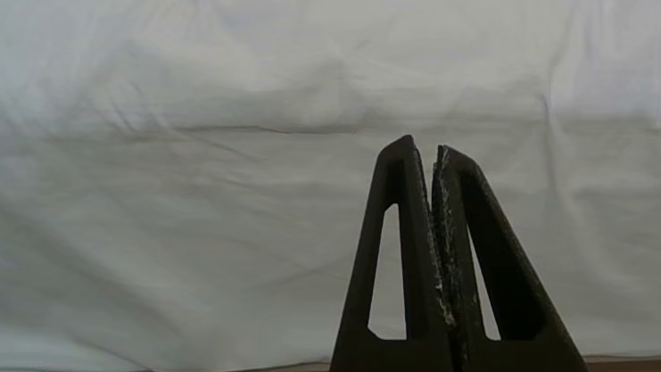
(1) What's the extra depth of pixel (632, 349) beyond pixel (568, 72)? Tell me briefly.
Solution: Close to 0.098 m.
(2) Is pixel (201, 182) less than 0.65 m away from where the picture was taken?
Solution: yes
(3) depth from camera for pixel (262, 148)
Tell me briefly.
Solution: It's roughly 0.358 m from the lens.
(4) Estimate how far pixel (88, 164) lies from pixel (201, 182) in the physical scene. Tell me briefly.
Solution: My estimate is 0.068 m.
